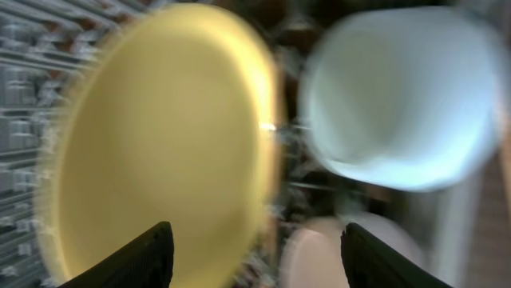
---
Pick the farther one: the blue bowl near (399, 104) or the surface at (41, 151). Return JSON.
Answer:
{"value": "surface at (41, 151)"}
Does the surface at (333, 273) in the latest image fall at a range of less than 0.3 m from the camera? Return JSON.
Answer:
{"value": true}
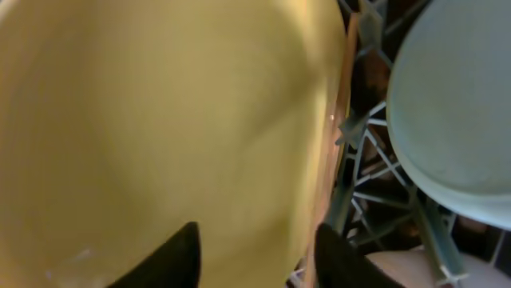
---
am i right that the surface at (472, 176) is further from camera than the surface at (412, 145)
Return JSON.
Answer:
{"value": false}
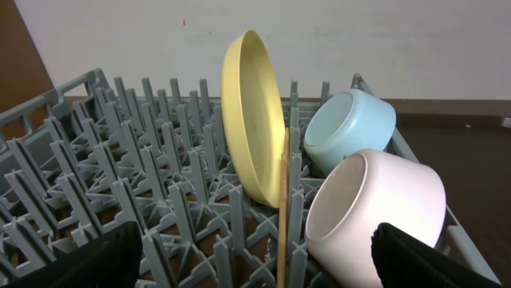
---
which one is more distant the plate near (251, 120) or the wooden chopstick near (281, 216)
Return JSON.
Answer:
{"value": "plate"}
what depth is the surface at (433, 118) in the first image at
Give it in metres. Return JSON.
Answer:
{"value_m": 0.127}
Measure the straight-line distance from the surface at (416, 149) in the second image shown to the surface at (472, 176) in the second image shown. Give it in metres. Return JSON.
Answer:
{"value_m": 0.025}
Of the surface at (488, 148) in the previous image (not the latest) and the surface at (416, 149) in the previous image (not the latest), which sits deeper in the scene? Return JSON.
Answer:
{"value": "surface at (416, 149) in the previous image (not the latest)"}
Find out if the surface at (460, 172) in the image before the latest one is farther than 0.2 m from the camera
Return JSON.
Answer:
{"value": false}
